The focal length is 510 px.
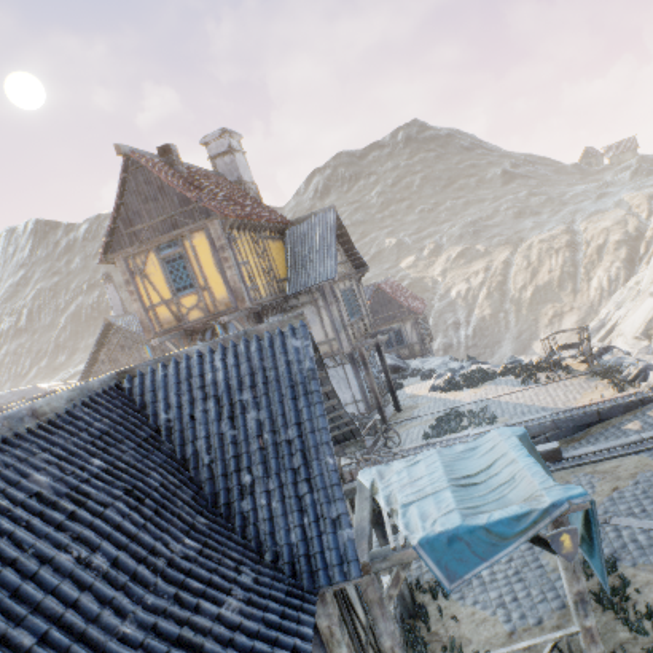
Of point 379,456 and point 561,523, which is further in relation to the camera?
point 379,456

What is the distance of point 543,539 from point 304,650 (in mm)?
3638

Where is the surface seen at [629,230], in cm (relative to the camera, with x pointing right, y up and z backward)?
(3891, 1224, -6232)

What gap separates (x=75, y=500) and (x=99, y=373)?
27.9 meters

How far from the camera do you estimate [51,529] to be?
490cm

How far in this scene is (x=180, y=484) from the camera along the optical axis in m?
6.65

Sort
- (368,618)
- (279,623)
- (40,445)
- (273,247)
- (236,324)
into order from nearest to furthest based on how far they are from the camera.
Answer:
1. (279,623)
2. (40,445)
3. (368,618)
4. (236,324)
5. (273,247)

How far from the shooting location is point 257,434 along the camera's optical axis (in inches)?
279

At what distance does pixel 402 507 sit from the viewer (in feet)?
25.1

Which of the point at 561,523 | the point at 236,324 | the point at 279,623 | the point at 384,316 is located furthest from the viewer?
the point at 384,316

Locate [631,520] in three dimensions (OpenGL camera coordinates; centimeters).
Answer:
(658, -418, -1004)

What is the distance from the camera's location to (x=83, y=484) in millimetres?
5687

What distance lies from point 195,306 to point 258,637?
47.4 ft

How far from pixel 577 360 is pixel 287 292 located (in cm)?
1345

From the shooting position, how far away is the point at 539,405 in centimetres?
1874

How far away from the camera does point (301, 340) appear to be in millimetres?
7753

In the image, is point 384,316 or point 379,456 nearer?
point 379,456

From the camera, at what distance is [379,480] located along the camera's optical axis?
903cm

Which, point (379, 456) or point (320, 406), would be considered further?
point (379, 456)

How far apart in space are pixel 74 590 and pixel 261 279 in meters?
15.4

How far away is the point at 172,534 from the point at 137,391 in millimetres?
2892

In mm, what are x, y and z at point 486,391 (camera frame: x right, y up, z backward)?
(7513, -3055, -22930)

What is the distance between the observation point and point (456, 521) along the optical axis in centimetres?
668
